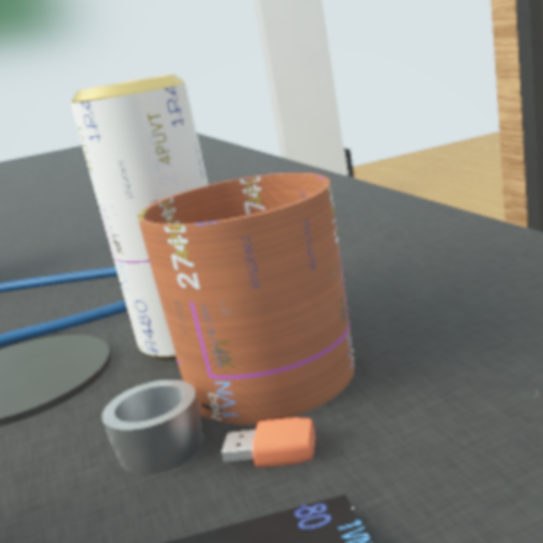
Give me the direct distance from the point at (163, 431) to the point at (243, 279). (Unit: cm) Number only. 6.2
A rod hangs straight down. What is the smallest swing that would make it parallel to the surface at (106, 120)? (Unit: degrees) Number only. 0
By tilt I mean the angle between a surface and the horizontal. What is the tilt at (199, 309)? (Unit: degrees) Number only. 89
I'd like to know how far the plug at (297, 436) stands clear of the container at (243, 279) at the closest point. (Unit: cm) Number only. 1.3
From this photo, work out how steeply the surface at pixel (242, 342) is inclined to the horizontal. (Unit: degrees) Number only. 88
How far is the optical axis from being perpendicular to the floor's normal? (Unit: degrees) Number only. 18
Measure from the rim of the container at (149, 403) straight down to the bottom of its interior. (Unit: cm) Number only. 1.6
